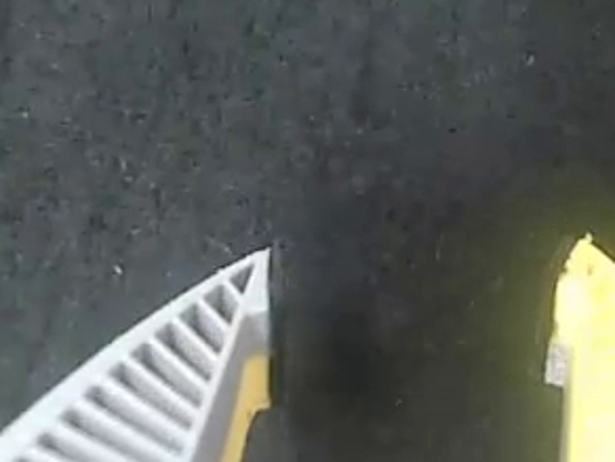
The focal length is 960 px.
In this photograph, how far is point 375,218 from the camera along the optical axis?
0.453ft

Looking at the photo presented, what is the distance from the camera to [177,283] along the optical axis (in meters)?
0.139

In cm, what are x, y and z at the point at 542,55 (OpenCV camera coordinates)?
(3.4, -2.5, 13.6)

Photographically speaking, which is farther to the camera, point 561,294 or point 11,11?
point 11,11

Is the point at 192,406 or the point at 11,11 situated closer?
the point at 192,406

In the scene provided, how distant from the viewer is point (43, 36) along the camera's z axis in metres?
0.138

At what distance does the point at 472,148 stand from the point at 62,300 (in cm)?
6.2

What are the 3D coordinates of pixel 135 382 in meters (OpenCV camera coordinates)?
(-0.018, 0.016, 0.104)

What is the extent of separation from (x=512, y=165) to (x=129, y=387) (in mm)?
64

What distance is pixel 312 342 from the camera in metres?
0.139

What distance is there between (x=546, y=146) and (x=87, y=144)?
0.217 feet

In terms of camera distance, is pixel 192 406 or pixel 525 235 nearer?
pixel 192 406

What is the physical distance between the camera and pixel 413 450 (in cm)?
14.0

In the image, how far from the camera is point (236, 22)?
13.7cm

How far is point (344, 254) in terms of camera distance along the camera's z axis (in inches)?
5.45

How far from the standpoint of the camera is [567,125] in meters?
0.137

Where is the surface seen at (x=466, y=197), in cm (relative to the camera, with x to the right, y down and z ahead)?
(2.3, -0.5, 13.7)

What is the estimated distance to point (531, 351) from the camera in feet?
0.455

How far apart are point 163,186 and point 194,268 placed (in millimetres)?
13
